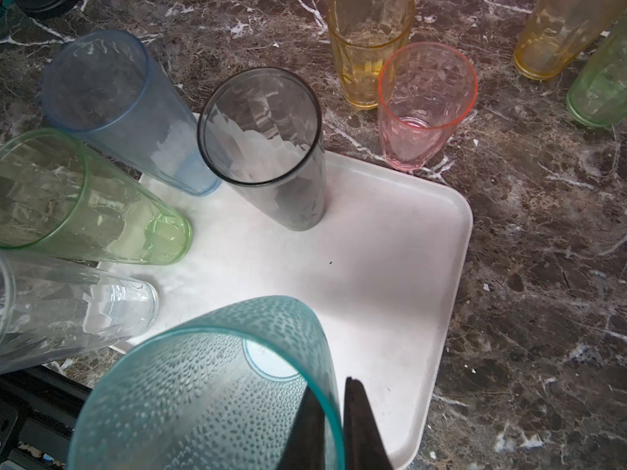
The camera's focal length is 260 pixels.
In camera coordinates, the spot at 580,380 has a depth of 231 mm.
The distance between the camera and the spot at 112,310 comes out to 249 mm.
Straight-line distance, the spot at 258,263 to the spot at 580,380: 338 mm.
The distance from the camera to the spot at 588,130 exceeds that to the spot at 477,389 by 41 mm.
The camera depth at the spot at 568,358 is 237 mm.
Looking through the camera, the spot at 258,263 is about 302 mm away.
